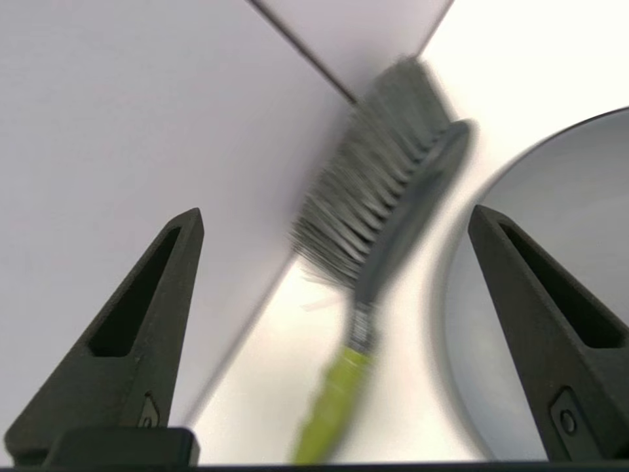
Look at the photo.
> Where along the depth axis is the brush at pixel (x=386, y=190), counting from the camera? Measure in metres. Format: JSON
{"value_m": 0.322}
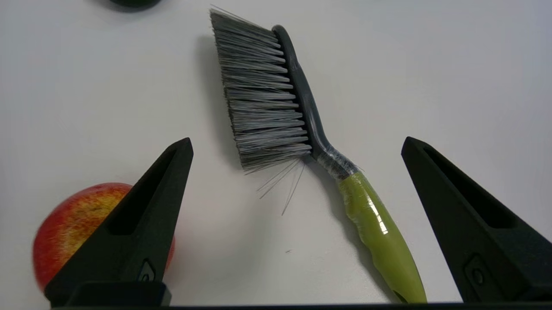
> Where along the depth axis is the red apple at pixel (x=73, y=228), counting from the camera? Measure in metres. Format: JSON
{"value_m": 0.156}
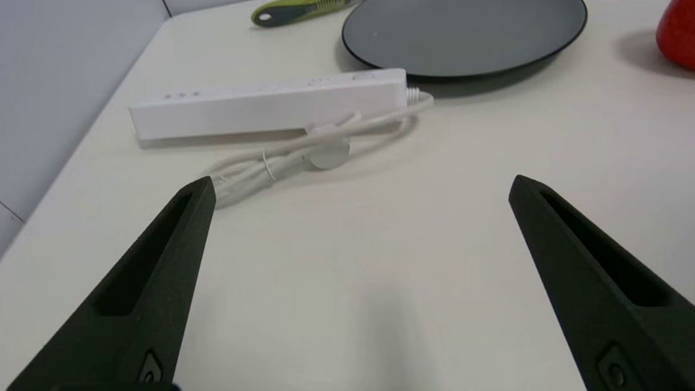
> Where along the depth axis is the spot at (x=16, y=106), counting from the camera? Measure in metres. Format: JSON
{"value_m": 0.335}
